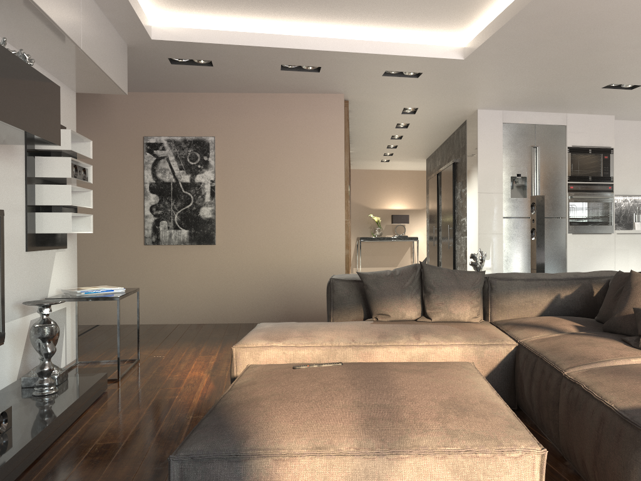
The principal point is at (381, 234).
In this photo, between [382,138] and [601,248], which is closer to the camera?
[601,248]

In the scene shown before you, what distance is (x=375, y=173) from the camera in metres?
13.4

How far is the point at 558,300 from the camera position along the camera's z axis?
3.68m

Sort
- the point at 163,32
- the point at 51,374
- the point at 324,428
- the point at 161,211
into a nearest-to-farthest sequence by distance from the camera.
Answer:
the point at 324,428 < the point at 51,374 < the point at 163,32 < the point at 161,211

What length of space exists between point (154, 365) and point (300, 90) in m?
3.19

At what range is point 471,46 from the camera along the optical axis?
4.68 meters

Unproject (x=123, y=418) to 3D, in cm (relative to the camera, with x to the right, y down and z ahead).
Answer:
(-137, 98, 293)

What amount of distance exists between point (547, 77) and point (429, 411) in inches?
177

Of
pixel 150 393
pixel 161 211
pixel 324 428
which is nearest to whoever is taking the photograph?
pixel 324 428

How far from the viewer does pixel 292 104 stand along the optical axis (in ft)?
19.7

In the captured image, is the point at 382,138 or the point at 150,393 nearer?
the point at 150,393

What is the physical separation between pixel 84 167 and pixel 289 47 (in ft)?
6.01

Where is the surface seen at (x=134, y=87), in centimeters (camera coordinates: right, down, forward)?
(-258, -154, 575)

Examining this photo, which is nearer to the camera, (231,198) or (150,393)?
(150,393)

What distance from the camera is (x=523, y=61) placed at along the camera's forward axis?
4910 mm

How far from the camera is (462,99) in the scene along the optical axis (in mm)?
6324

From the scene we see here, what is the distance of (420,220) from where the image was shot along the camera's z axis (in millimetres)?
13593

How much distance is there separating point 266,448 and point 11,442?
148 cm

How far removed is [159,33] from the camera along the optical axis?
4.32m

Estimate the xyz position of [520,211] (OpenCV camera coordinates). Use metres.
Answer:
(1.76, -0.30, 6.93)

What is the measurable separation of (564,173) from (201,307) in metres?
4.73

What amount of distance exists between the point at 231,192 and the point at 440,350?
147 inches

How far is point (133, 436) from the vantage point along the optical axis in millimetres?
2675
